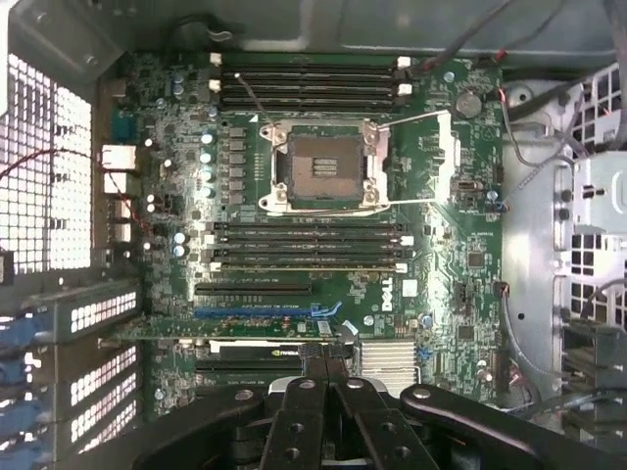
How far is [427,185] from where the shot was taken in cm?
30.6

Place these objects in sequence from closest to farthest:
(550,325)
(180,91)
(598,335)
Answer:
(598,335) → (180,91) → (550,325)

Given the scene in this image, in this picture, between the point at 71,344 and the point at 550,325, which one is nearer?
the point at 71,344

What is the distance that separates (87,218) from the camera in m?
0.261

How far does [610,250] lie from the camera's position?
0.910 feet

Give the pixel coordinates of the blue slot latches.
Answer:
[15, 339]

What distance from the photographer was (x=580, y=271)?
1.004 feet

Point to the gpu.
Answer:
[234, 331]

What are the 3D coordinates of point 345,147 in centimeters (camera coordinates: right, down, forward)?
(2.6, -7.3, 30.3)

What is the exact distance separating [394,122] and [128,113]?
20.4 centimetres

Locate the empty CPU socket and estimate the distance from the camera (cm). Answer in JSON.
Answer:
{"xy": [323, 165], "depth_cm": 30.4}

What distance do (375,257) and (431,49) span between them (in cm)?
16.8

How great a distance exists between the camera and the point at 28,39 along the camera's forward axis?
0.192 m

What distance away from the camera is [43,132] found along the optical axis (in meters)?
0.214

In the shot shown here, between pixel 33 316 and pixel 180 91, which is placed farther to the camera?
pixel 180 91

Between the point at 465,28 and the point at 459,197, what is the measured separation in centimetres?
12.1

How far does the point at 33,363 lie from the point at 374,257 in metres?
0.224

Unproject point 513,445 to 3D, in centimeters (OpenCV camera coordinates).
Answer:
(4.2, 4.3, 8.0)

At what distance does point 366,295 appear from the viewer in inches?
12.01

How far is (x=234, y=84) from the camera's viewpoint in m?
0.300
